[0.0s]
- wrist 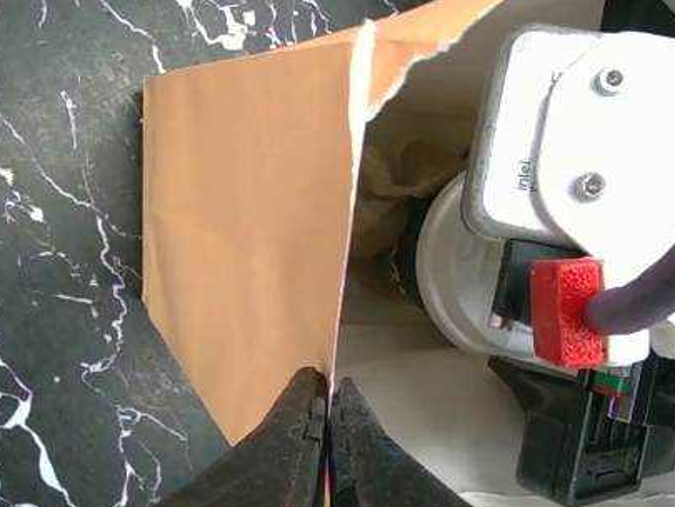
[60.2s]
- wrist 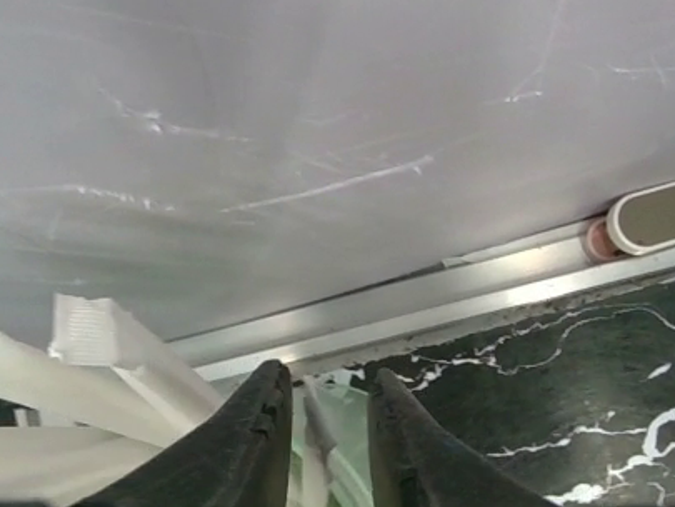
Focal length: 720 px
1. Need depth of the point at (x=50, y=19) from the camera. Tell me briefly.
10.2 cm, roughly.
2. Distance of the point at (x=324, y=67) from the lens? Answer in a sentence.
I'd estimate 13.5 cm.
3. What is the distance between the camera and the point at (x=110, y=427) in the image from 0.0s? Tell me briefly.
Approximately 36.8 cm.
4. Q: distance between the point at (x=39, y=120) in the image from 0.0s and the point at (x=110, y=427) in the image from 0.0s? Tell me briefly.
Best guess: 15.7 cm.
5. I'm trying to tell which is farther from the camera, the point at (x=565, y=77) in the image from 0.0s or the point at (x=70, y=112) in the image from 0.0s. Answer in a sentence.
My answer is the point at (x=70, y=112) in the image from 0.0s.
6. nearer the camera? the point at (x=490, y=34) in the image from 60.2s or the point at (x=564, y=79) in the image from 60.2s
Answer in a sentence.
The point at (x=490, y=34) in the image from 60.2s is nearer.
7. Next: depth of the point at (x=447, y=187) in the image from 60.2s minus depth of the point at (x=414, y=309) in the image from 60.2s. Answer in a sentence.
My estimate is -12.3 cm.
